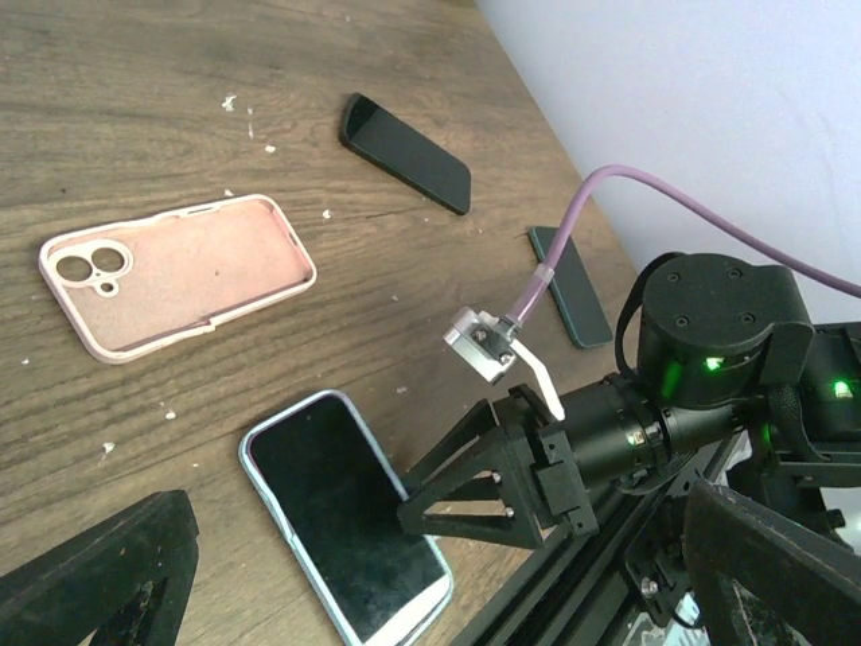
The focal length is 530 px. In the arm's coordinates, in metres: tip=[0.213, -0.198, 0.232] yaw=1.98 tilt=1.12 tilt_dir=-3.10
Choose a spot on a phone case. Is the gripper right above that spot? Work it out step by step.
Phone case: at (141, 285)
Spot straight below the gripper: (159, 607)
Error right in the picture ≈ -0.052 m
Error up in the picture ≈ 0.163 m
Picture right, in the arm's axes = (cos(yaw), sin(yaw)) = (cos(1.98), sin(1.98)) = (-0.398, 0.917)
Picture up, in the arm's axes = (-sin(yaw), cos(yaw)) = (-0.917, -0.398)
Move = error right × picture right + error up × picture up = -0.052 × (-0.398, 0.917) + 0.163 × (-0.917, -0.398) = (-0.129, -0.113) m
Goal = tip + move = (0.213, -0.198) + (-0.129, -0.113) = (0.084, -0.311) m
Length of the move = √((-0.129)² + (-0.113)²) = 0.171 m
Lined up (within 0.02 m)? 0.171 ≥ 0.02, so no
